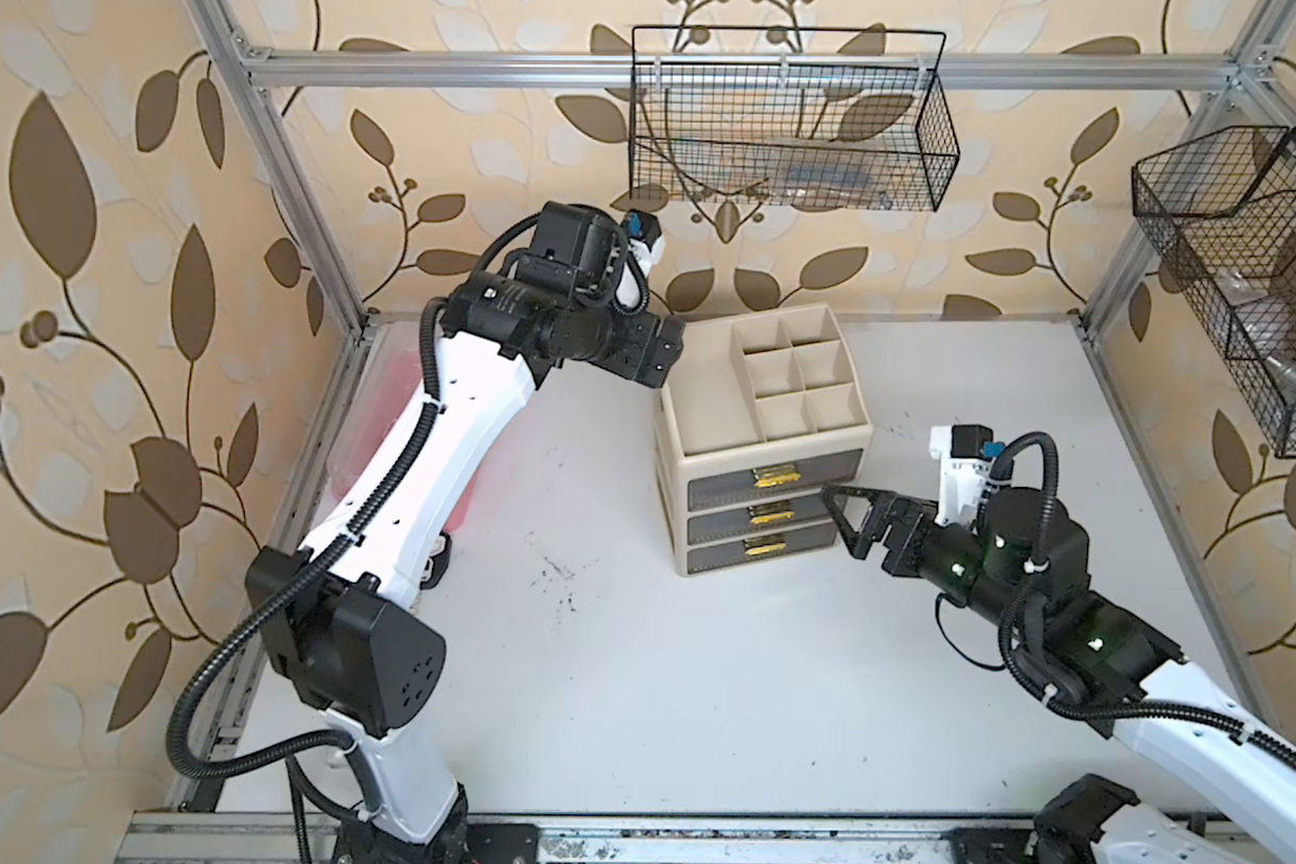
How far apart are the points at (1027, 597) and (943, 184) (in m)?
0.492
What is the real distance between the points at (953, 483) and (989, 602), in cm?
10.6
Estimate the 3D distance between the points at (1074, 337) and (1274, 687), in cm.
53.8
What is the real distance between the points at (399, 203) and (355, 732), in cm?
79.5
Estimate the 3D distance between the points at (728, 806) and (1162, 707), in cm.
44.2
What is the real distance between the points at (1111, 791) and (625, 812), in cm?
44.9
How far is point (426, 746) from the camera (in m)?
0.595
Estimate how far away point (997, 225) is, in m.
1.134
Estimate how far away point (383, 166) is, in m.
1.066
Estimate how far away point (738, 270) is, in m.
1.206
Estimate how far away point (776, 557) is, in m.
0.937
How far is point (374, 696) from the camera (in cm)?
46.7
